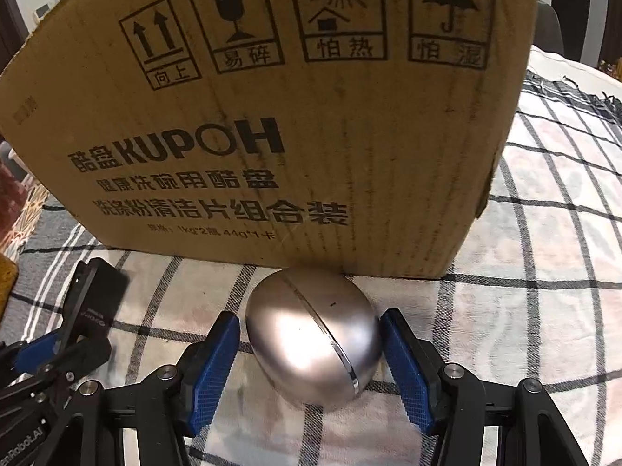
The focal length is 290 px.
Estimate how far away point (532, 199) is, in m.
0.146
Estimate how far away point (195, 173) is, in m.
0.091
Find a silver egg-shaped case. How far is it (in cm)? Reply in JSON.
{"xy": [313, 339], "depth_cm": 9.8}
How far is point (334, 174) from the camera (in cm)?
8.2
